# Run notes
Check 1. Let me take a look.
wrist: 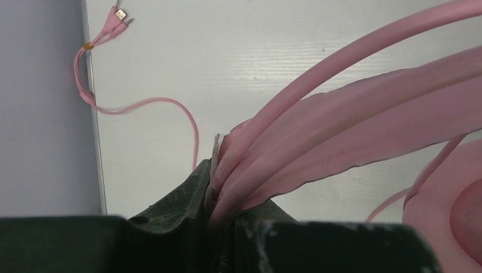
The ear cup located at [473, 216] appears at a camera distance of 0.161 m.
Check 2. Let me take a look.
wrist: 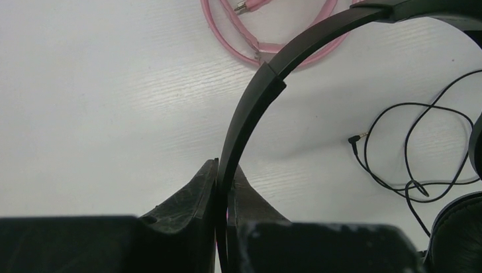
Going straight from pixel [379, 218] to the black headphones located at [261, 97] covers 0.357 m.
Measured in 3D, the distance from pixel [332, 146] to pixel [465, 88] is 0.178 m.
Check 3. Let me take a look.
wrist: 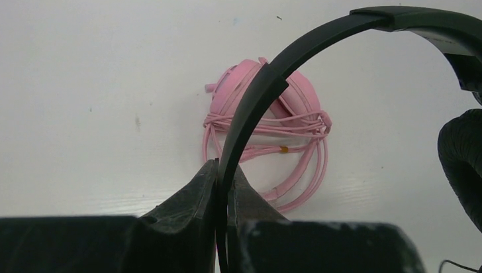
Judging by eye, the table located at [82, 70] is 0.453 m from the camera.
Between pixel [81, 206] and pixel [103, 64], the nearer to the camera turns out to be pixel [81, 206].
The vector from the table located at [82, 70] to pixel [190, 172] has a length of 0.242 m.
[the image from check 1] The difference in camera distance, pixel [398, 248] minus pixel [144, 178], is -0.427 m.
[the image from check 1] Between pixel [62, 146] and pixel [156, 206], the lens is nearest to pixel [156, 206].
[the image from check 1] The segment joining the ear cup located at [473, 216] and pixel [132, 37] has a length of 0.438 m.
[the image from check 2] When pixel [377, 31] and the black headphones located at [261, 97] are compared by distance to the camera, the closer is the black headphones located at [261, 97].
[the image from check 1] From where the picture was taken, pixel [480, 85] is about 0.072 m away.
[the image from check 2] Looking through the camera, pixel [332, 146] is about 0.369 m away.
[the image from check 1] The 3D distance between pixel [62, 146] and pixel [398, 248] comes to 0.531 m.
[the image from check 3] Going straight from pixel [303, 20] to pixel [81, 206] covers 0.496 m.
